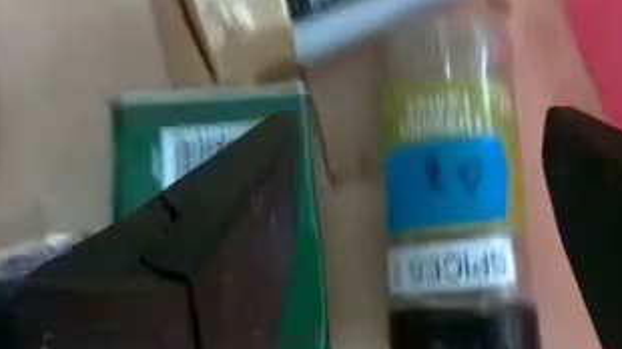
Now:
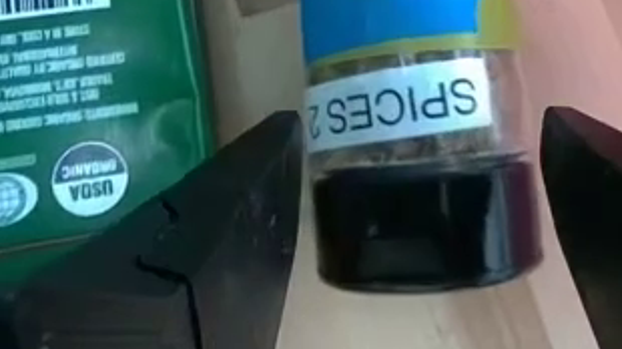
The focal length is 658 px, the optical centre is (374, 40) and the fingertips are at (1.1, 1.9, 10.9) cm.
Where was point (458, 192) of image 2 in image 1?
[491, 327]
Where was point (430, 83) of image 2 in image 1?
[477, 253]
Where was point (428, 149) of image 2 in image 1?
[474, 298]
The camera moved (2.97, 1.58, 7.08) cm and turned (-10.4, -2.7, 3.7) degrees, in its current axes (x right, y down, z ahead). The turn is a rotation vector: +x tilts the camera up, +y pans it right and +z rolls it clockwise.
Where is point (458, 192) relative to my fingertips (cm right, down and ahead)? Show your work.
In image 1: (491, 327)
Lens distortion: small
Without the rotation = (491, 327) rotated by (10.4, 2.7, -3.7) degrees = (529, 187)
Shift in x = 529 - 458 = 71 px
Pixels from centre = 529 - 374 = 155 px
Depth = (focal length × move right - pixels from centre × move ahead) / shift = (658 × 2.97 - 155 × 7.08) / 71 = (1954.26 - 1097.4) / 71 = 856.86 / 71 = 12.1 cm
Right of the camera = (x - centre x) × depth / focal length = (458 - 374) × 12.1 / 658 = 1.5 cm
Down from the camera = (y - centre y) × depth / focal length = (192 - 40) × 12.1 / 658 = 2.8 cm
From the fingertips = (right, down, depth) - fingertips = (1.5, 2.8, 12.1) - (1.1, 1.9, 10.9) = (0.4, 0.9, 1.2) cm
If I closed now, would that point be between the fingertips? maybe
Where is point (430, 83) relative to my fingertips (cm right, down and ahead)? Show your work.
In image 1: (477, 253)
Lens distortion: small
Without the rotation = (477, 253) rotated by (10.4, 2.7, -3.7) degrees = (514, 121)
Shift in x = 514 - 430 = 84 px
Pixels from centre = 514 - 374 = 140 px
Depth = (focal length × move right - pixels from centre × move ahead) / shift = (658 × 2.97 - 140 × 7.08) / 84 = (1954.26 - 991.2) / 84 = 963.06 / 84 = 11.5 cm
Right of the camera = (x - centre x) × depth / focal length = (430 - 374) × 11.5 / 658 = 1.0 cm
Down from the camera = (y - centre y) × depth / focal length = (83 - 40) × 11.5 / 658 = 0.8 cm
From the fingertips = (right, down, depth) - fingertips = (1.0, 0.8, 11.5) - (1.1, 1.9, 10.9) = (-0.1, -1.1, 0.6) cm
If I closed now, would that point be between the fingertips? maybe
